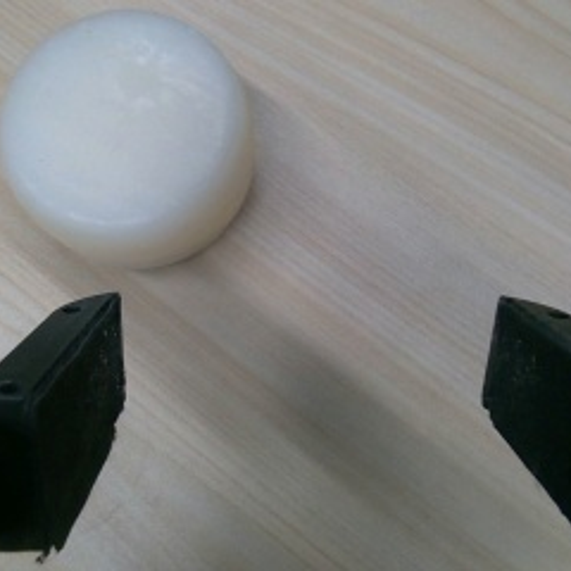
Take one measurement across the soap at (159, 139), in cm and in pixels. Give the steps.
True span ≈ 6.3 cm
Endpoints: (1, 139), (253, 139)
Apparent span = 253 - 1 = 252 px
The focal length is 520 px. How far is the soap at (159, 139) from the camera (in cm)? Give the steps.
Depth = focal length × true span / apparent span = 520 × 6.3 / 252 = 13.0 cm
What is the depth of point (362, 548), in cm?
13.9
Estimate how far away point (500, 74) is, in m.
0.164
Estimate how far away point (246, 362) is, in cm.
14.9
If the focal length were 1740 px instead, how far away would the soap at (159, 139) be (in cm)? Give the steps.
Depth = focal length × true span / apparent span = 1740 × 6.3 / 252 = 43.5 cm
